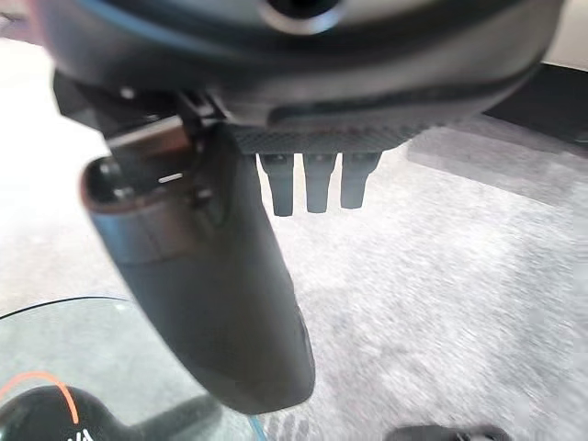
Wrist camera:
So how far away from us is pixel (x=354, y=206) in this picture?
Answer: I'd say 15.4 cm.
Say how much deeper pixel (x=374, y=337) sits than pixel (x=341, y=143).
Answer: Around 42.6 cm deeper.
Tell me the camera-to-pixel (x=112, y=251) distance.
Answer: Estimated at 5.6 cm.
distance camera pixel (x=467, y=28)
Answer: Depth: 3.9 cm.
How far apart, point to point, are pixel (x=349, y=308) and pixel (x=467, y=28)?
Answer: That's roughly 53.2 cm.
